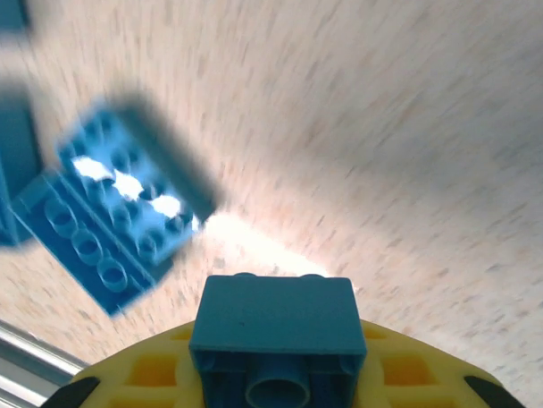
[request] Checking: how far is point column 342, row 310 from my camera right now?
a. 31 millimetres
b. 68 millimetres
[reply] b.
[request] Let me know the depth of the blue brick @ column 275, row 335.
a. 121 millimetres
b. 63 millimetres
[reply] b.
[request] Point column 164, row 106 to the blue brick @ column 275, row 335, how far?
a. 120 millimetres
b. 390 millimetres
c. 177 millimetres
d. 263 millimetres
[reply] a.
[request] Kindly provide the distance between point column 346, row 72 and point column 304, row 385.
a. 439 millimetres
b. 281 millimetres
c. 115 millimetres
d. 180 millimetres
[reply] c.
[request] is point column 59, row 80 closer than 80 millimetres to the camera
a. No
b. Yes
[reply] a.
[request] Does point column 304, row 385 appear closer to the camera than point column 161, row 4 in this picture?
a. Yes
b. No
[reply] a.
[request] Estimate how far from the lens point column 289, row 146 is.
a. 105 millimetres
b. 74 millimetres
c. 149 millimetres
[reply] c.
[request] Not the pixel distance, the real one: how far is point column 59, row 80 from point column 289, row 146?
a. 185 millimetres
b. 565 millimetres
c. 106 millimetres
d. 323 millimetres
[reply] c.
